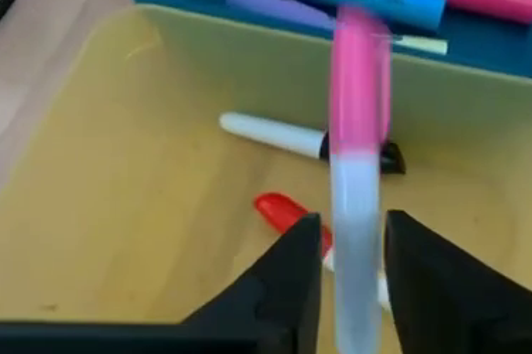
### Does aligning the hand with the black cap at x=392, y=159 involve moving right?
yes

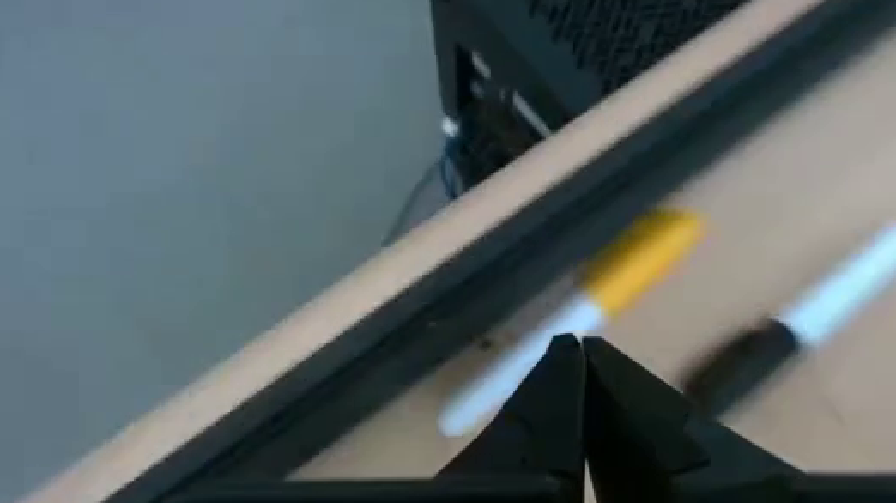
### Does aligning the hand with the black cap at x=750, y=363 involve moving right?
yes

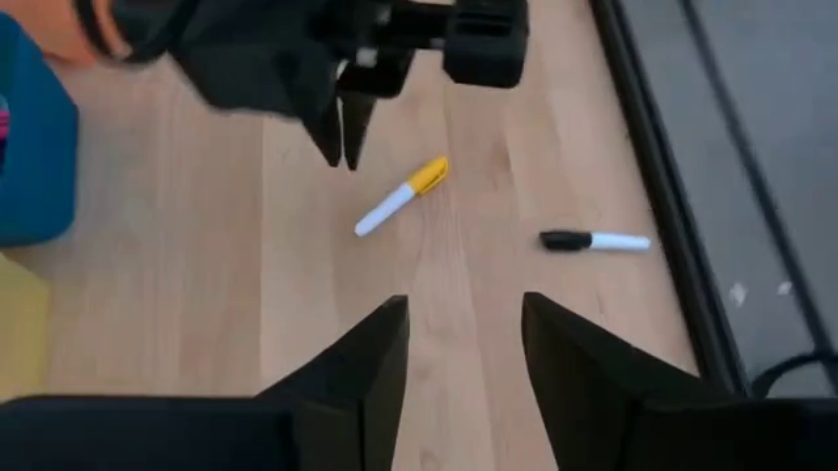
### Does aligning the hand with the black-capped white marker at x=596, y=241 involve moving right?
yes

